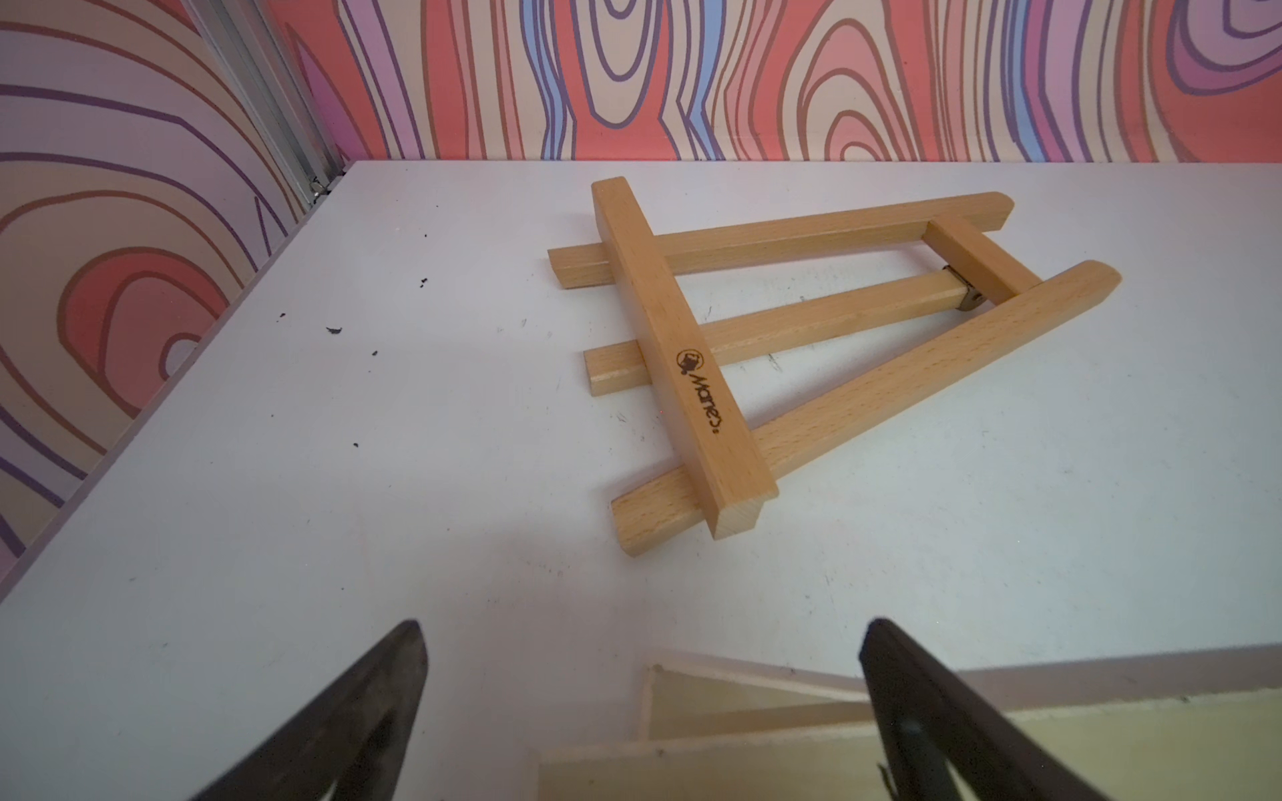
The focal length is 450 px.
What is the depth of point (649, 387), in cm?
22.6
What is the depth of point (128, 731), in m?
0.14
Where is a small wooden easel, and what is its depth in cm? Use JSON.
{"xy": [718, 488], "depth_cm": 14.2}
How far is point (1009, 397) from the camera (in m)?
0.22
